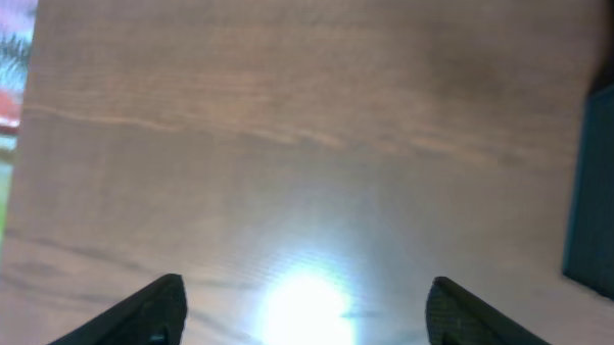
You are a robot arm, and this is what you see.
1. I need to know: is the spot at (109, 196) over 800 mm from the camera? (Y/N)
N
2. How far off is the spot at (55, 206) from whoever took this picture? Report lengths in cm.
48.4 cm
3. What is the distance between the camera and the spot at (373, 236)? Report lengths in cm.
37.6 cm
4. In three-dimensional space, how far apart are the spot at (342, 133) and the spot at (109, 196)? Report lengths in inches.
13.3 in
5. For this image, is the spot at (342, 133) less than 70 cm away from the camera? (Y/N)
Y
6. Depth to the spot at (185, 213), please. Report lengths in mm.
433 mm
